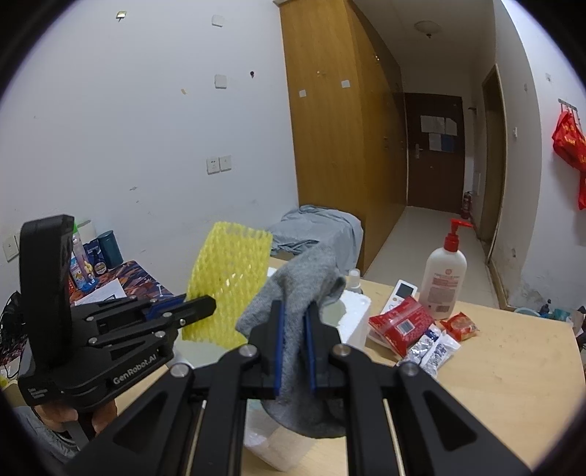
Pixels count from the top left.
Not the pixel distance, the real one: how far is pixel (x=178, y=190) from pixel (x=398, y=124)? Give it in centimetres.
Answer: I get 281 centimetres.
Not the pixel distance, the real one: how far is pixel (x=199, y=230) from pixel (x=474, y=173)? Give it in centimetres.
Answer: I get 384 centimetres.
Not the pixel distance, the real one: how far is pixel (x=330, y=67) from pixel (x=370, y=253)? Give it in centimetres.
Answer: I get 160 centimetres.
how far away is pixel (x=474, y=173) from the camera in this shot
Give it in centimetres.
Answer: Estimated at 256 centimetres.
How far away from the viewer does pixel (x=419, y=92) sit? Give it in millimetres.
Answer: About 2618 millimetres.
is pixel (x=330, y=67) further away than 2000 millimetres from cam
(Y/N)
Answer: N
